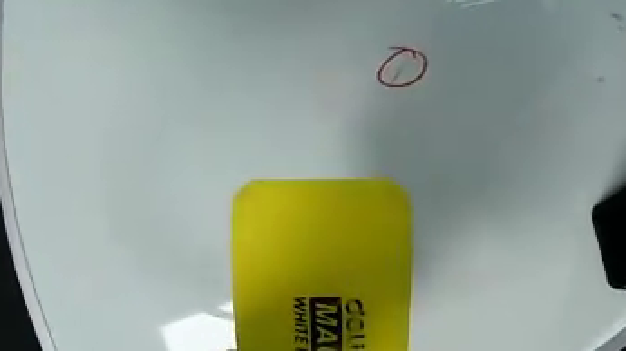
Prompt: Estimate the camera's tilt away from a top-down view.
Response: ~8 deg

